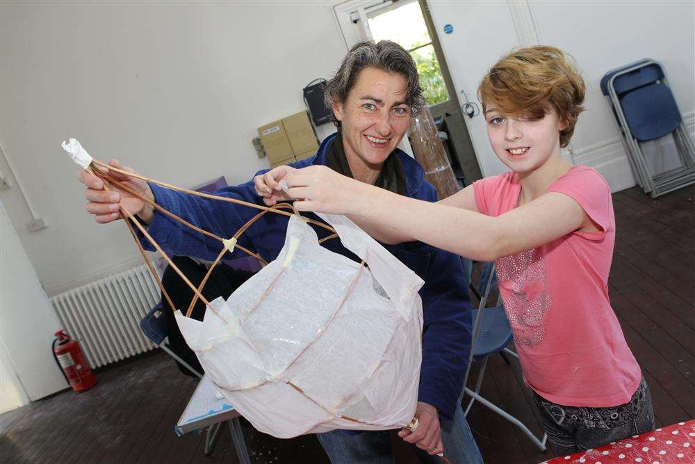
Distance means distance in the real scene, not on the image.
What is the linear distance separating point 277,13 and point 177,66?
1079 mm

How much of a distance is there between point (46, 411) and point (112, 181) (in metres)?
5.10

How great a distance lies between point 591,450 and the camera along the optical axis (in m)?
1.06

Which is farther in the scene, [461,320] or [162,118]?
[162,118]

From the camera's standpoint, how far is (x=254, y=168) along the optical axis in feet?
19.4

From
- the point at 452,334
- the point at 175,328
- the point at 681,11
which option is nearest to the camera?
the point at 452,334

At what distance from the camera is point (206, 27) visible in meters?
5.75

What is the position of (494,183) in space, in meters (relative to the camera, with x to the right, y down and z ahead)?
(0.36, -0.12, 1.48)

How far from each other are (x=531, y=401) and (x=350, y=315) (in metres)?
2.40

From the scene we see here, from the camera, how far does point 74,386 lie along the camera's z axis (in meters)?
5.71

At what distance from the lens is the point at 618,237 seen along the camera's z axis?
15.6ft

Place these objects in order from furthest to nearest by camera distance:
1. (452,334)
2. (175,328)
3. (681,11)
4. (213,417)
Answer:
(681,11), (175,328), (213,417), (452,334)

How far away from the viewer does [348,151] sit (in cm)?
170

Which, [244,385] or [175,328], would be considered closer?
[244,385]

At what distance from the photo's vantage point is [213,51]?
5.78 metres

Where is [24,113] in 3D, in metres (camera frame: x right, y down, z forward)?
(-3.14, -1.15, 5.92)

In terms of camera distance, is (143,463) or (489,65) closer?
(143,463)

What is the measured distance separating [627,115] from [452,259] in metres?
4.69

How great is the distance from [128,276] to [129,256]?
0.28m

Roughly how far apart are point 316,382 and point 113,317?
18.2ft

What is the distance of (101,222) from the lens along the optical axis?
124 cm

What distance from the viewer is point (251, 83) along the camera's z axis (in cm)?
582

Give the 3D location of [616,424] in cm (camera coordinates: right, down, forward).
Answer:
(56, 40, 127)
